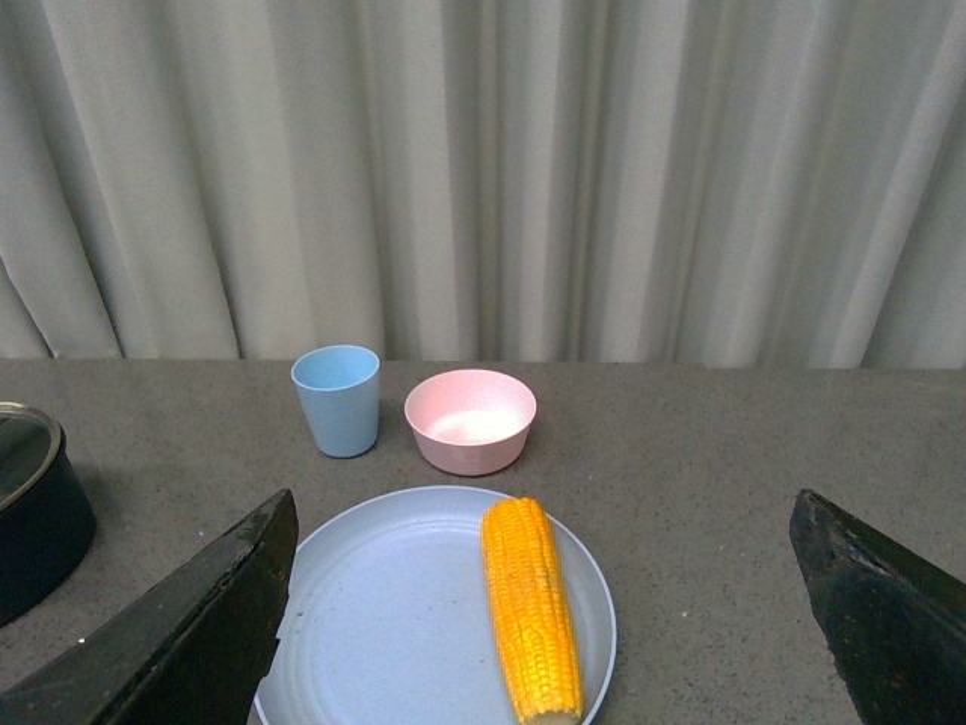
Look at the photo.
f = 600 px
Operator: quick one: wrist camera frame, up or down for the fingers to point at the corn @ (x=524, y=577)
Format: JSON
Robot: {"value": "down"}
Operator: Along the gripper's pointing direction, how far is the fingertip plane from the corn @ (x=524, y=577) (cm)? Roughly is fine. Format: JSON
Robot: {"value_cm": 18}
